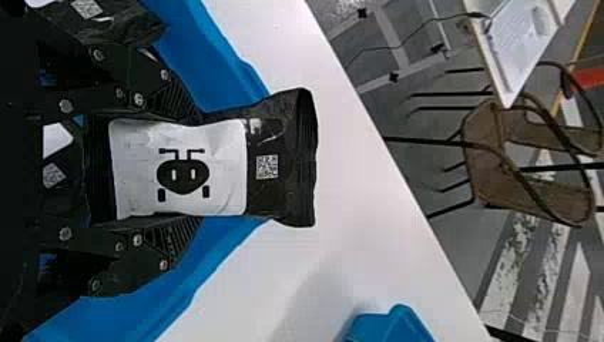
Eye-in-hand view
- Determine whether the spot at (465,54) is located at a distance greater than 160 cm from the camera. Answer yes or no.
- yes
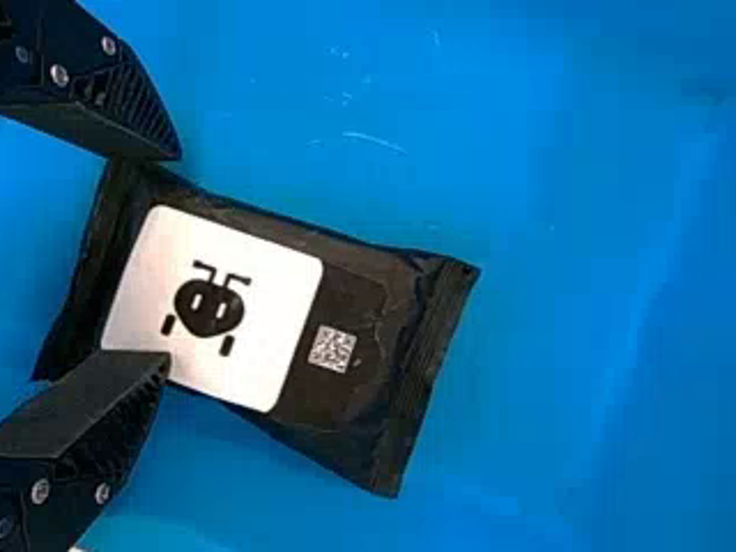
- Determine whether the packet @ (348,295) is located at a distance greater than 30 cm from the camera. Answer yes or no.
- no
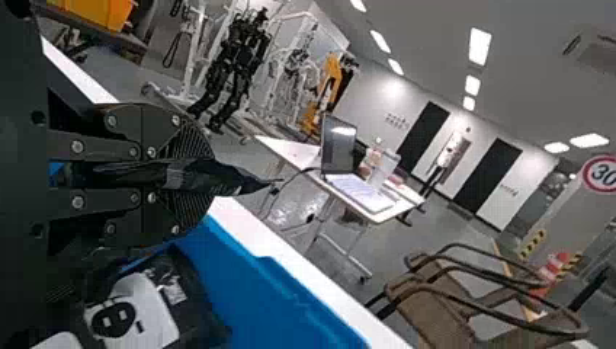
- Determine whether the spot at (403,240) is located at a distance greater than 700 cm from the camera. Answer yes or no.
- no
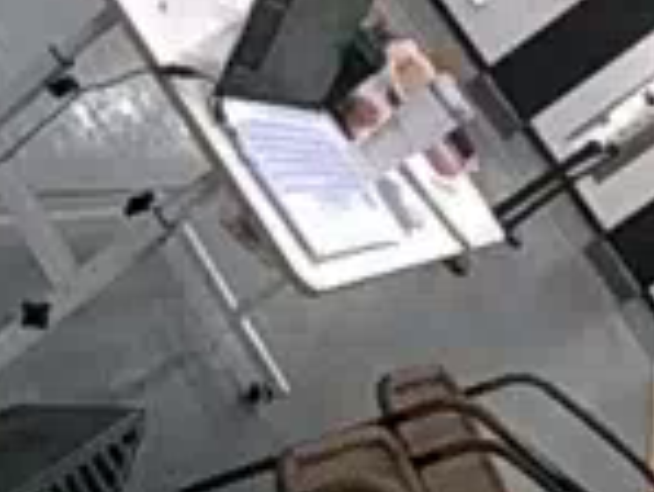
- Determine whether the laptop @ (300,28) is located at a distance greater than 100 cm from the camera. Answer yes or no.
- yes
